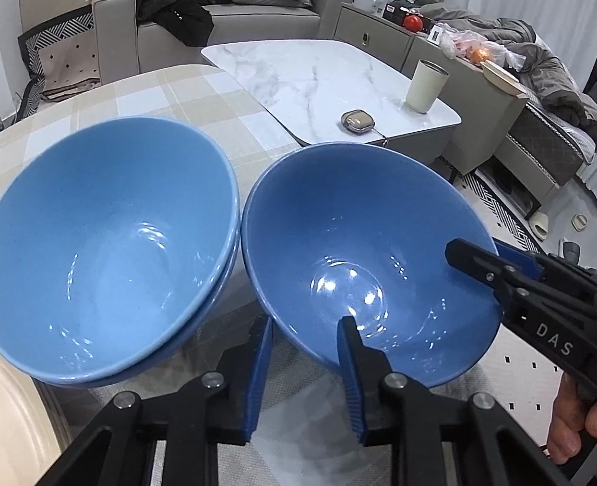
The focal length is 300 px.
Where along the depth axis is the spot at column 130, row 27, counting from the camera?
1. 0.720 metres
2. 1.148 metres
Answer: 2
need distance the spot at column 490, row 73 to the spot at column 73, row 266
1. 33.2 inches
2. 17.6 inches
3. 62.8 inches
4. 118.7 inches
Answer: 3
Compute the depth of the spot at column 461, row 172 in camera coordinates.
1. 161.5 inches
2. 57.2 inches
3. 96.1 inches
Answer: 2
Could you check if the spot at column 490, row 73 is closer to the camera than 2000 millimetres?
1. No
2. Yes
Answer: 2
